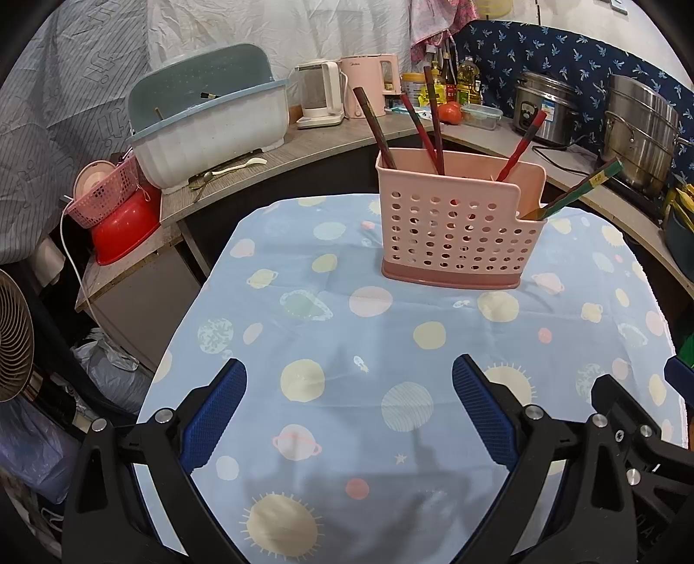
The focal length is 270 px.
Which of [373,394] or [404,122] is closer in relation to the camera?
[373,394]

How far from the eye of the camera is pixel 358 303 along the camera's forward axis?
1.006 feet

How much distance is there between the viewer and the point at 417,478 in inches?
6.77

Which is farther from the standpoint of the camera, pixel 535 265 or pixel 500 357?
pixel 535 265

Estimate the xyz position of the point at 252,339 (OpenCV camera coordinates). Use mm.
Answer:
(-109, 65, 288)

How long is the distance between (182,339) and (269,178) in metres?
0.393

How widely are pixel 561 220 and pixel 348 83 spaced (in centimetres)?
72.9

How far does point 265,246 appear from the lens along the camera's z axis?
0.398 metres

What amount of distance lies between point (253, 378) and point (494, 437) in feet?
0.801

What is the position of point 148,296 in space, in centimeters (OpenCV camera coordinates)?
(-49.4, 3.6, 52.7)

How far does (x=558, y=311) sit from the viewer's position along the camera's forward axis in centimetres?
25.4

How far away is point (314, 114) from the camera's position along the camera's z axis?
0.718m

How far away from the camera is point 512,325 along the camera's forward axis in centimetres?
25.8

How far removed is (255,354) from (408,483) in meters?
0.203

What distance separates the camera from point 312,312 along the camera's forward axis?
30.5 cm

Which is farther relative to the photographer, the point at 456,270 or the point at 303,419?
the point at 456,270

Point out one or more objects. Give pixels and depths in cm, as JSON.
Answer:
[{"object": "curved counter", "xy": [329, 134], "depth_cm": 64.6}, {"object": "blue-white dish drainer", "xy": [208, 126], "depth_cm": 44.9}, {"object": "spoon", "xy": [243, 165], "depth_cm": 52.7}, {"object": "red basin", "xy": [123, 226], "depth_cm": 49.0}, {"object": "pink perforated utensil holder", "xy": [456, 234], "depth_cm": 25.6}, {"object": "blue planet-print tablecloth", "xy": [347, 347], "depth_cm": 27.0}]

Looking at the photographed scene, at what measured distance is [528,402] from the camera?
7.74 inches
